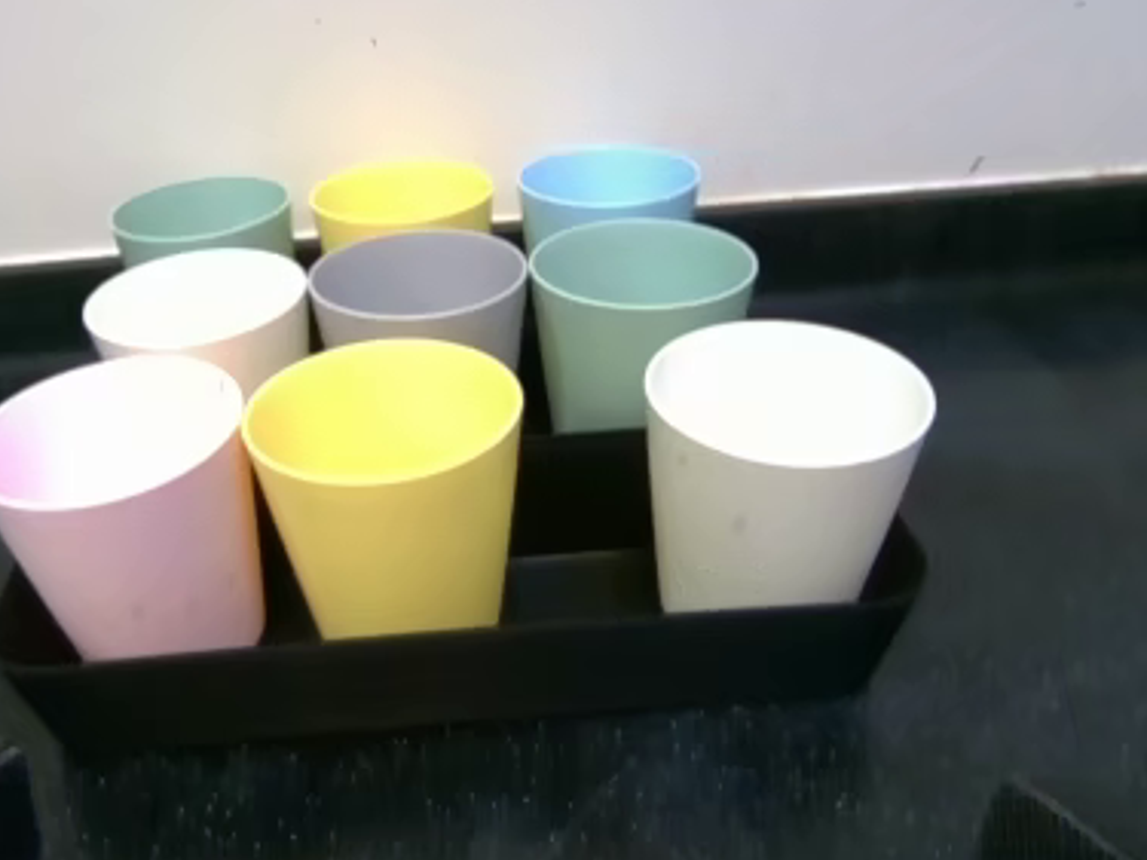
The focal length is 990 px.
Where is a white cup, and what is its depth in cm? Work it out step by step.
Pixel: (790, 402)
Edges: (787, 323), (799, 604)
Size in pixels = √((799 - 787)² + (604 - 323)²) = 281 px
Physical size ≈ 8.1 cm
Depth = focal length · physical size / size in pixels = 990 · 8.1 / 281 = 28.5 cm
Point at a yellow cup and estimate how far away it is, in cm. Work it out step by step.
Pixel: (383, 423)
Edges: (376, 341), (400, 630)
Size in pixels = √((400 - 376)² + (630 - 341)²) = 290 px
Physical size ≈ 8.6 cm
Depth = focal length · physical size / size in pixels = 990 · 8.6 / 290 = 29.4 cm
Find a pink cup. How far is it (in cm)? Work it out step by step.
Pixel: (102, 454)
Edges: (94, 364), (126, 656)
Size in pixels = √((126 - 94)² + (656 - 364)²) = 294 px
Physical size ≈ 8.8 cm
Depth = focal length · physical size / size in pixels = 990 · 8.8 / 294 = 29.6 cm
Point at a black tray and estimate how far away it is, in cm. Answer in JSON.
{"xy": [585, 653], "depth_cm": 26.9}
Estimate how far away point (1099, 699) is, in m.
0.282
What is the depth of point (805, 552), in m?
0.254
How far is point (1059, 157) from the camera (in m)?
0.472
